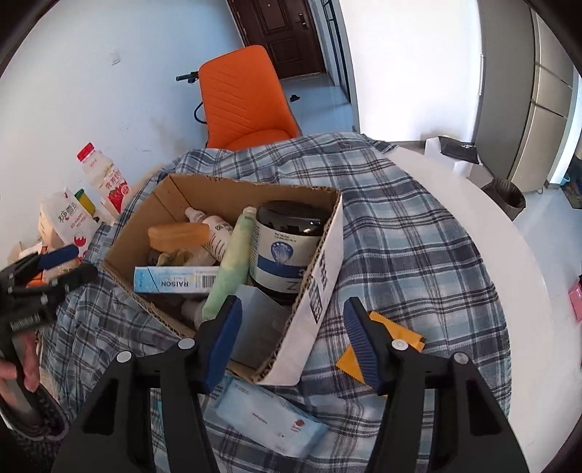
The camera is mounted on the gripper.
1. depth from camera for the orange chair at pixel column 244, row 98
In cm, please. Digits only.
82.7
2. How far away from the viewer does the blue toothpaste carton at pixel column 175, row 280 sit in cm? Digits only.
15.2
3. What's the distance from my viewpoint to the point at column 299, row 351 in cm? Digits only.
12.7
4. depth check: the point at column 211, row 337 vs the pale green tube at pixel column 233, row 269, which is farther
pale green tube at pixel column 233, row 269
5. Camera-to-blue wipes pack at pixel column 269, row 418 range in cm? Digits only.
12.7
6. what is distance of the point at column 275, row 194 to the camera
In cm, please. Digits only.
17.4
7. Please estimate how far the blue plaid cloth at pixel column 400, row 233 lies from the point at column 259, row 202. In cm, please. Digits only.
14.4
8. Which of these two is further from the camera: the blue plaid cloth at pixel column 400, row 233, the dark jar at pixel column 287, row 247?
blue plaid cloth
